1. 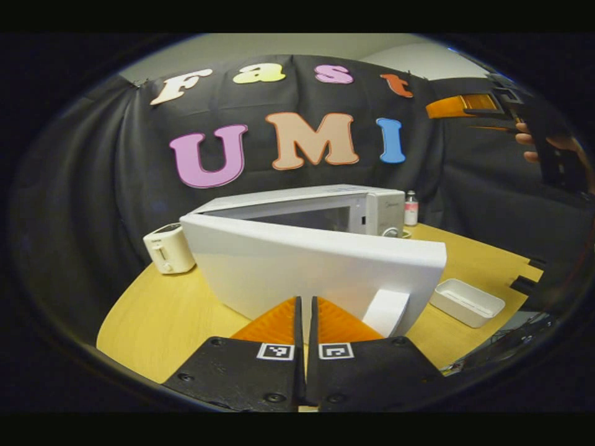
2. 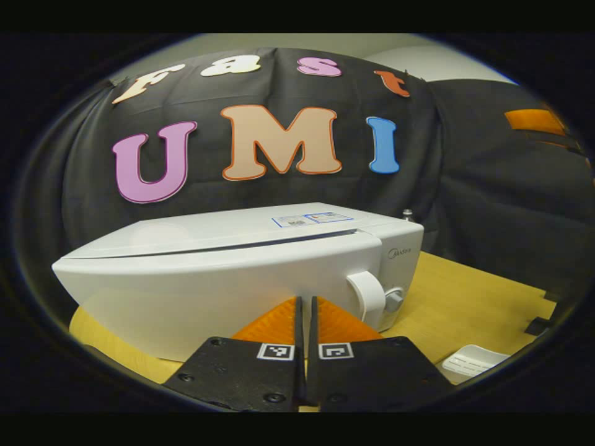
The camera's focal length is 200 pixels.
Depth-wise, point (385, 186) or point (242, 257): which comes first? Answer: That's point (242, 257).
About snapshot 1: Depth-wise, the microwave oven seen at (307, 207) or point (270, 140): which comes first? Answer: The microwave oven seen at (307, 207) is closer.
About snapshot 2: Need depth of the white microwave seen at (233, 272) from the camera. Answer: That's 12.4 cm.
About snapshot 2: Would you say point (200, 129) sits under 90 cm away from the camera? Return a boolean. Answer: True
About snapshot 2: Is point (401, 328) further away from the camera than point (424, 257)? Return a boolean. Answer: False
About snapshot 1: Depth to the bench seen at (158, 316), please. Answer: That's 31.5 cm.
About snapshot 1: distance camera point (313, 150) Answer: It's 73.7 cm away.
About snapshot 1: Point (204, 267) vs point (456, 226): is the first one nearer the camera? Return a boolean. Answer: True
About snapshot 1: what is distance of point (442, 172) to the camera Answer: 74.3 cm from the camera.
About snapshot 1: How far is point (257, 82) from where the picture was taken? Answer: Approximately 61.6 cm.
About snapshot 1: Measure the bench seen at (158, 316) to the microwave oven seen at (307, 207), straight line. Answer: Close to 42.7 cm.
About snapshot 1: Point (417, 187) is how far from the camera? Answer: I'd estimate 78.0 cm.
